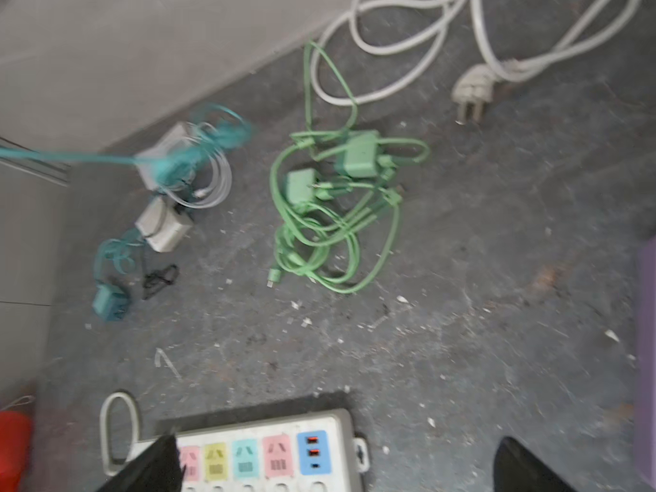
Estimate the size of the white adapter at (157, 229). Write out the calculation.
Physical size: about 6.3 cm
Edge pixels: (147, 243), (174, 209)
Size in the image = sqrt((174 - 147)^2 + (243 - 209)^2) = 43 px
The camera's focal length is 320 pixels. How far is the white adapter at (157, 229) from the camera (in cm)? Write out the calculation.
Depth = focal length * physical size / size in the image = 320 * 6.3 / 43 = 46.9 cm
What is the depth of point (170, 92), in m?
0.551
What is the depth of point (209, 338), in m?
0.423
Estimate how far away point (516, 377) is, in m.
0.261
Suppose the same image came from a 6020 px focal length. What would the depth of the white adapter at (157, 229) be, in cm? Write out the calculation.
Depth = focal length * physical size / size in the image = 6020 * 6.3 / 43 = 882.0 cm
